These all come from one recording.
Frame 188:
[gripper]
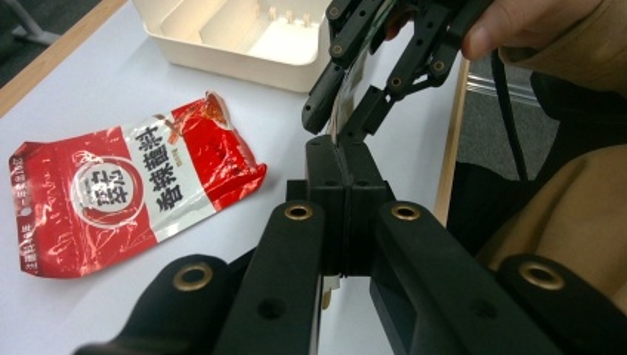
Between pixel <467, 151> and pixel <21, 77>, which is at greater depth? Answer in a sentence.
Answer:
It would be pixel <467, 151>.
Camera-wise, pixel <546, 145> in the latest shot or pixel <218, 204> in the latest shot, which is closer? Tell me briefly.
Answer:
Looks like pixel <218, 204> in the latest shot.
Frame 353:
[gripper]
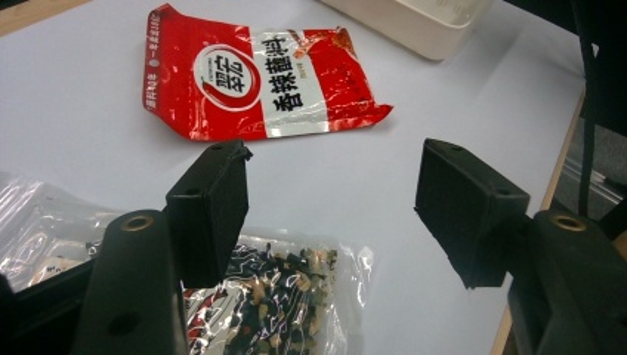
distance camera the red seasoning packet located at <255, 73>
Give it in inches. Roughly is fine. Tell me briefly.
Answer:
Estimated at 13 inches.
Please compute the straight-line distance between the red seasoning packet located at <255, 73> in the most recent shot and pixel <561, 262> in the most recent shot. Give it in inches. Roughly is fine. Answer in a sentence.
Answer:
It's about 12 inches.
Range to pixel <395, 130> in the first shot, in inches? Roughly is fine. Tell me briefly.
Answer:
Looks like 14 inches.
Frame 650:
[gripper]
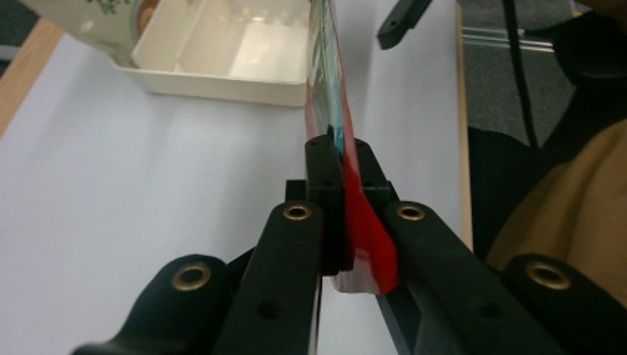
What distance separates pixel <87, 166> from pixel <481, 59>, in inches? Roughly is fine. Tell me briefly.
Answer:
50 inches or so.
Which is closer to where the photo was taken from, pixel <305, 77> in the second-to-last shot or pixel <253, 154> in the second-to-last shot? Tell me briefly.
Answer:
Should be pixel <253, 154> in the second-to-last shot.
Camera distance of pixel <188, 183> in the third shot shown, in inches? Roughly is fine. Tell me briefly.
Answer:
13 inches from the camera.
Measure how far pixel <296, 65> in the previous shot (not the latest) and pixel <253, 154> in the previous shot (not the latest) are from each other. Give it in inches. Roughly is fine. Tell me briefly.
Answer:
Close to 4 inches.
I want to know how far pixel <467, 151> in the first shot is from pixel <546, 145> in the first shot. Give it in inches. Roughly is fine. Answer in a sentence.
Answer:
The distance is about 11 inches.
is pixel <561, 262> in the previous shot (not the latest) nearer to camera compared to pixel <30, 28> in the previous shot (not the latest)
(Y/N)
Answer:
Y.
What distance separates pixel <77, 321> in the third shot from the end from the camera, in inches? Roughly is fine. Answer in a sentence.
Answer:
Pixel <77, 321> in the third shot from the end sits about 10 inches away.
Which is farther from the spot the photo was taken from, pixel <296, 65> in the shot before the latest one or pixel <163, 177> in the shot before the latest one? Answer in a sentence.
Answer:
Pixel <296, 65> in the shot before the latest one is farther.
